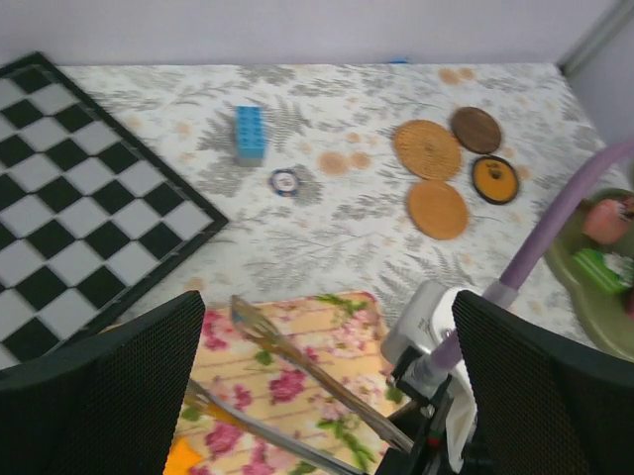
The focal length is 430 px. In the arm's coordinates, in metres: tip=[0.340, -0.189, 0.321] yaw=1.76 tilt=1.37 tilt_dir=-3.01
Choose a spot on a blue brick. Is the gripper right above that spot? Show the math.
Blue brick: at (250, 134)
Going straight down, the gripper lands at: (252, 403)
Gap right in the image ≈ -0.034 m
Gap up in the image ≈ 0.296 m
Image right, in the arm's axes = (cos(yaw), sin(yaw)) = (cos(1.76), sin(1.76)) = (-0.188, 0.982)
Image up, in the arm's axes = (-sin(yaw), cos(yaw)) = (-0.982, -0.188)
Move = gap right × image right + gap up × image up = -0.034 × (-0.188, 0.982) + 0.296 × (-0.982, -0.188) = (-0.284, -0.089) m
Target = tip + move = (0.340, -0.189) + (-0.284, -0.089) = (0.056, -0.278) m
Distance to move = √((-0.284)² + (-0.089)²) = 0.298 m
Lined up (within 0.02 m)? 0.298 ≥ 0.02, so no
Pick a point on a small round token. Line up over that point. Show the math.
Small round token: at (284, 180)
Going straight down, the gripper lands at: (252, 403)
Gap right in the image ≈ 0.016 m
Gap up in the image ≈ 0.264 m
Image right, in the arm's axes = (cos(yaw), sin(yaw)) = (cos(1.76), sin(1.76)) = (-0.188, 0.982)
Image up, in the arm's axes = (-sin(yaw), cos(yaw)) = (-0.982, -0.188)
Move = gap right × image right + gap up × image up = 0.016 × (-0.188, 0.982) + 0.264 × (-0.982, -0.188) = (-0.262, -0.034) m
Target = tip + move = (0.340, -0.189) + (-0.262, -0.034) = (0.078, -0.223) m
Distance to move = √((-0.262)² + (-0.034)²) = 0.264 m
Lined up before the move (within 0.02 m)? 0.264 ≥ 0.02, so no
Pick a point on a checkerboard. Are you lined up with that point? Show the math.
Checkerboard: at (23, 198)
Going straight down, the gripper lands at: (252, 403)
Gap right in the image ≈ -0.246 m
Gap up in the image ≈ 0.183 m
Image right, in the arm's axes = (cos(yaw), sin(yaw)) = (cos(1.76), sin(1.76)) = (-0.188, 0.982)
Image up, in the arm's axes = (-sin(yaw), cos(yaw)) = (-0.982, -0.188)
Move = gap right × image right + gap up × image up = -0.246 × (-0.188, 0.982) + 0.183 × (-0.982, -0.188) = (-0.133, -0.276) m
Target = tip + move = (0.340, -0.189) + (-0.133, -0.276) = (0.207, -0.465) m
Distance to move = √((-0.133)² + (-0.276)²) = 0.306 m
Lined up (within 0.02 m)? 0.306 ≥ 0.02, so no
